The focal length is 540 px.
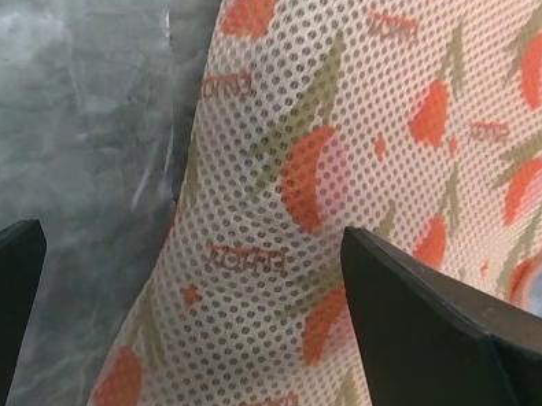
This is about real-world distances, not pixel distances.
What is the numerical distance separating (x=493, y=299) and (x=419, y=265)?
0.019 m

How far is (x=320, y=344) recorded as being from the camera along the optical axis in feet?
0.544

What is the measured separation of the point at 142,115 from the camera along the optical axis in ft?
0.569

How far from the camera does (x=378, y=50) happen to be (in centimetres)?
15.7

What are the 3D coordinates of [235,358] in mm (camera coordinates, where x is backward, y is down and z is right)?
(-155, 44, -10)

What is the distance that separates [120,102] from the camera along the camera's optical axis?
6.65 inches

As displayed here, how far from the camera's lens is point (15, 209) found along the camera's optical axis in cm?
15.8

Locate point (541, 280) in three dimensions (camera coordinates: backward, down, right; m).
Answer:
(-0.306, 0.041, 0.144)

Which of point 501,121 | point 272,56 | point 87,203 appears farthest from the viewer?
point 501,121

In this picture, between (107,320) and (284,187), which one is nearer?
(284,187)

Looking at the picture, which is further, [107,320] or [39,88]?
[107,320]

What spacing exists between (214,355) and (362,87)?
0.288 feet

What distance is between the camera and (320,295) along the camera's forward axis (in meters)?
0.161

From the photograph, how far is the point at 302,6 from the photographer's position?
0.145m

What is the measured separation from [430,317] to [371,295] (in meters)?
0.033

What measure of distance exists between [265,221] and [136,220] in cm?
5.2

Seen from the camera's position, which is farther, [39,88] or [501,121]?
[501,121]

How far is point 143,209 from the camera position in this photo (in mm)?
180

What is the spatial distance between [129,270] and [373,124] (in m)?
0.094

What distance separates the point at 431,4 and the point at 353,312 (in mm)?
95

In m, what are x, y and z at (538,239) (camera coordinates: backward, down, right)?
(-0.236, 0.015, 0.110)

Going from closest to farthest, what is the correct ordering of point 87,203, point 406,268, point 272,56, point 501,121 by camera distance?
point 406,268 → point 272,56 → point 87,203 → point 501,121

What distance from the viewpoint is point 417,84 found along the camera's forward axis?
0.172 m
